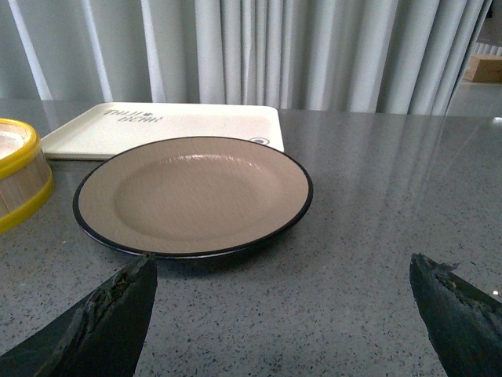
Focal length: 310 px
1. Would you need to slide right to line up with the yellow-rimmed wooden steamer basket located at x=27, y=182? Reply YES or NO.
NO
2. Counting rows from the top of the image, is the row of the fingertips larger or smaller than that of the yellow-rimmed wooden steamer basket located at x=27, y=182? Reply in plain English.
The row number is larger for the fingertips.
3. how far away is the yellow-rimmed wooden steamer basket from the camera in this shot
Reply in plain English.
About 32.5 cm.
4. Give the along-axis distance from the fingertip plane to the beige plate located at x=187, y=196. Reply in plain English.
Looks like 20.8 cm.
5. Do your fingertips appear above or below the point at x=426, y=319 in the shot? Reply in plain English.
The fingertips appear above the point at x=426, y=319 in the shot.
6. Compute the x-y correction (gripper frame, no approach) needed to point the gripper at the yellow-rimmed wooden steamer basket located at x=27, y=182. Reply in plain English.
The gripper should go 24.4 cm to the left and 8.4 cm down.
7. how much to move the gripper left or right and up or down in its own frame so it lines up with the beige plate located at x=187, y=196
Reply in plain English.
To center the beige plate located at x=187, y=196 on the tool axis, the gripper moves 7.7 cm to the left and 10.0 cm down.
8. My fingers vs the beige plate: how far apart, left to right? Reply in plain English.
7.7 cm to the left.
